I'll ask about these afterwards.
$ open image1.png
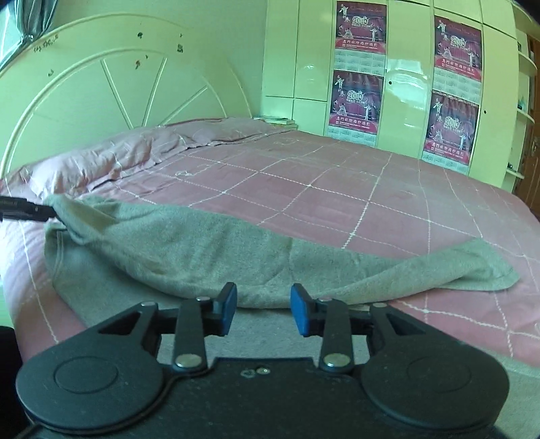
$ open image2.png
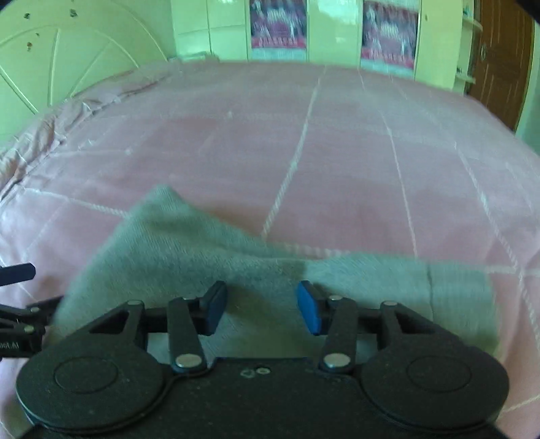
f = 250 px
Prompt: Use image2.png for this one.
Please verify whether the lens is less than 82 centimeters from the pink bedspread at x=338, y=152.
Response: yes

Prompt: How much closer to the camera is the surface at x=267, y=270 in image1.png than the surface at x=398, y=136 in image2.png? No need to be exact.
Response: 9 centimeters

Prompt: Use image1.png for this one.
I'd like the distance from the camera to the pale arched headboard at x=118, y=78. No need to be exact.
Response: around 85 centimeters

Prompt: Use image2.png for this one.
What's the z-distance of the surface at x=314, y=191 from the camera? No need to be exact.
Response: around 29 centimeters

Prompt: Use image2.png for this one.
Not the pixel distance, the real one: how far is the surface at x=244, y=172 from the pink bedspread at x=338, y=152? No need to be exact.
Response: around 14 centimeters

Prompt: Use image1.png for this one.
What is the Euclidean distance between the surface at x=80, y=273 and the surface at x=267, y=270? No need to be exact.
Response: around 26 centimeters

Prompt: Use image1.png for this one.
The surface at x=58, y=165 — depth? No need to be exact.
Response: around 54 centimeters

